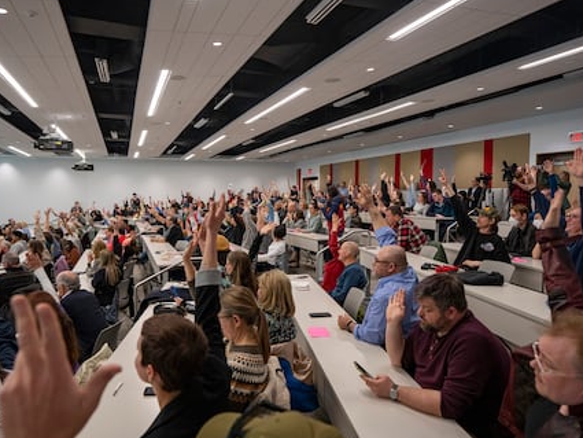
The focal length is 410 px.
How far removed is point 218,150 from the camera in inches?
715

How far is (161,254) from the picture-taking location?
6.68 meters

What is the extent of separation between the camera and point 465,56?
7.19 metres

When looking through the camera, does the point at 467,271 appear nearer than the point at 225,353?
No

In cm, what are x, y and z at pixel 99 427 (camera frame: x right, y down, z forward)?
(-89, 96, 189)

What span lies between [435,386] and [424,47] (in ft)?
15.2

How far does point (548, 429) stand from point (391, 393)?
0.81m

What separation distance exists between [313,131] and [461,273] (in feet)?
29.8

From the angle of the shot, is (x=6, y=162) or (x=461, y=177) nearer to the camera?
(x=461, y=177)

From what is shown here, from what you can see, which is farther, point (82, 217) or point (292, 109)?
point (82, 217)

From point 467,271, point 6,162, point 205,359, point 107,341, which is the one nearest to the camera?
point 205,359

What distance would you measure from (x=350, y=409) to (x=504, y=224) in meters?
8.40

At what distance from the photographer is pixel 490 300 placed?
383 cm

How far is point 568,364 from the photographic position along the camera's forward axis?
1230mm

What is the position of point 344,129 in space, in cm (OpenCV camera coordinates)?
(165, -274, 1267)

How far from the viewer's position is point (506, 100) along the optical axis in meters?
8.68

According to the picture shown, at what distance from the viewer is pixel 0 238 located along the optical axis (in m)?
8.35

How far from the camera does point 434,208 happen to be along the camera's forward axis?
10.9m

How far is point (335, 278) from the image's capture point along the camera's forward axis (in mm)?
4978

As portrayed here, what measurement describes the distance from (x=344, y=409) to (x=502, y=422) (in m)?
0.73

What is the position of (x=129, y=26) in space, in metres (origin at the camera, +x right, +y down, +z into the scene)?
(-2.13, -2.52, 5.36)

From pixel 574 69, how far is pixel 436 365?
667 centimetres

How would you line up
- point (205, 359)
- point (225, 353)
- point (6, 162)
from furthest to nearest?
point (6, 162) → point (225, 353) → point (205, 359)
